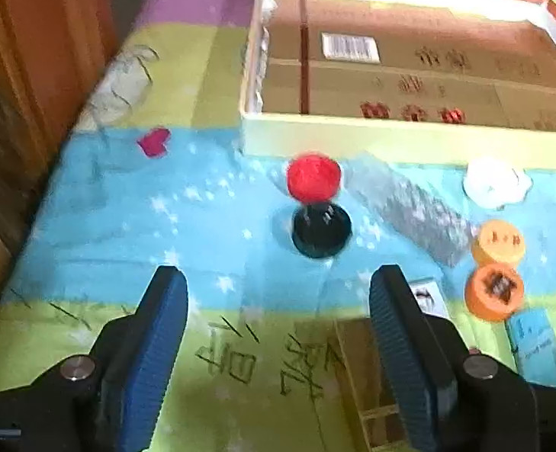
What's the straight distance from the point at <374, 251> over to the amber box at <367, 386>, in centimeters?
Approximately 7.8 centimeters

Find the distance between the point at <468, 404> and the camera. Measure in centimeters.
Approximately 7.4 centimeters

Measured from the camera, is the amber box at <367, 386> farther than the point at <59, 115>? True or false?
False

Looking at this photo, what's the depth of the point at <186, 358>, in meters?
Approximately 0.199 meters

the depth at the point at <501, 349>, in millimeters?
Approximately 205 millimeters

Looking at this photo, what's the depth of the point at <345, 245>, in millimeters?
Approximately 235 millimeters

